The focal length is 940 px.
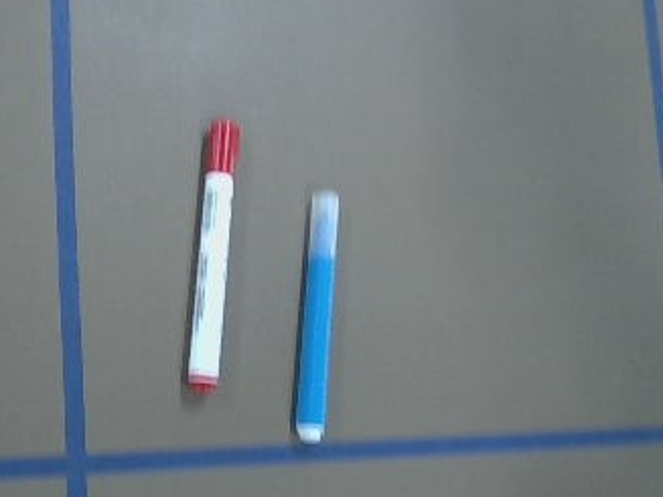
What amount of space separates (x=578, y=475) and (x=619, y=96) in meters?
0.252

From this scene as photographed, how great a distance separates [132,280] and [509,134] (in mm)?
263

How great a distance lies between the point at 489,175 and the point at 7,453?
33.1 centimetres

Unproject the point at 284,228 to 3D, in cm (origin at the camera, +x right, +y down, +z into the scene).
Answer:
(-2.6, -1.1, 52.9)

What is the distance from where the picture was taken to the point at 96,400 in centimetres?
46.3

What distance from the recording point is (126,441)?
0.466m

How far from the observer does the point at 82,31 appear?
0.502 meters

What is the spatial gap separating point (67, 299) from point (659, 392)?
1.234 feet

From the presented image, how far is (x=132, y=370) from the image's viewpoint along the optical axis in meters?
0.474

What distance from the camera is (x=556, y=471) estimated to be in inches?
22.53

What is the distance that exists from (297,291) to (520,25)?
0.795 feet

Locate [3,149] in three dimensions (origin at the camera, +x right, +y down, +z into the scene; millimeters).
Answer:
(-168, -51, 469)

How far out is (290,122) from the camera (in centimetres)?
54.5

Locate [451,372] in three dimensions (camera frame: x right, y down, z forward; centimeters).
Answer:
(6.9, 7.2, 55.5)

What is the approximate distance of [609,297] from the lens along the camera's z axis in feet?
2.021

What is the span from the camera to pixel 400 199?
566 millimetres

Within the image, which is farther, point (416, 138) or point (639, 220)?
point (639, 220)

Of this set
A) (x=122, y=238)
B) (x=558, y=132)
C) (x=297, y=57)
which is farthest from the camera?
(x=558, y=132)

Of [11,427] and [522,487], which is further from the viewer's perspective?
[522,487]

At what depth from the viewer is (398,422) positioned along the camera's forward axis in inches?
21.01

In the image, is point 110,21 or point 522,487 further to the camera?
point 522,487

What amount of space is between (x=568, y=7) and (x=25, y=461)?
0.453 meters

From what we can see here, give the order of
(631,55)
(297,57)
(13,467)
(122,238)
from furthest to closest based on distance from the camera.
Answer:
(631,55)
(297,57)
(122,238)
(13,467)
